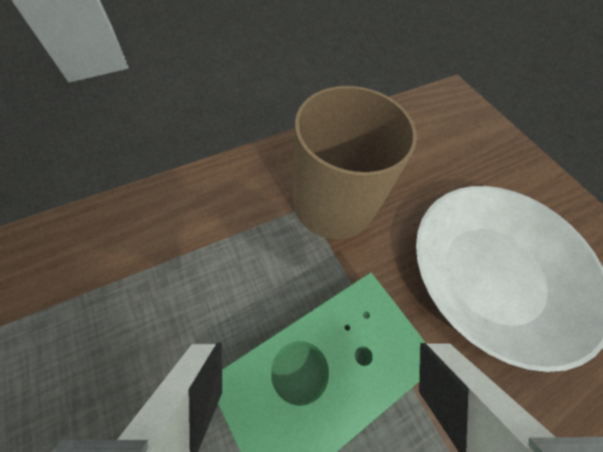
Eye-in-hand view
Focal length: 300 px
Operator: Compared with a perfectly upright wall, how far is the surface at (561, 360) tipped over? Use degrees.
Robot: 54
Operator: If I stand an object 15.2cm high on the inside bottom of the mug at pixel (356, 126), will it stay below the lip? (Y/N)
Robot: N
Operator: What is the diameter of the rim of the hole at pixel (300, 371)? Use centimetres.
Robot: 3.6
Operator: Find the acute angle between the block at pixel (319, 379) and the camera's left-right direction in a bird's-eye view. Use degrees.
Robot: 33
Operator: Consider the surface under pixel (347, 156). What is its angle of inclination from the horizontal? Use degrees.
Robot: 88
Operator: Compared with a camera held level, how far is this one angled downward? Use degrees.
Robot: 62
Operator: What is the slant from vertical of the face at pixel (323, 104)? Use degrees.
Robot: 0
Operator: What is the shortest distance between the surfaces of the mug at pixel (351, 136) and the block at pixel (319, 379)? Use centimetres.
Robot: 4.2
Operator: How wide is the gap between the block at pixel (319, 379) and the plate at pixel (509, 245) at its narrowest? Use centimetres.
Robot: 2.9
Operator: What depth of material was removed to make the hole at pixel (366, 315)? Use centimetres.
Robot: 0.4
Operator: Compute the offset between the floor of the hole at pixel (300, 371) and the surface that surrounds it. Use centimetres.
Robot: 2.0
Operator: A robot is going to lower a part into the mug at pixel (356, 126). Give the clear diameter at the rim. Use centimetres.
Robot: 7.7
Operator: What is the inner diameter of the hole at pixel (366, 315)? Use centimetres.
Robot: 0.5
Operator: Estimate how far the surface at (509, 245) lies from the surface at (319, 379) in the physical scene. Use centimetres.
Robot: 20.6
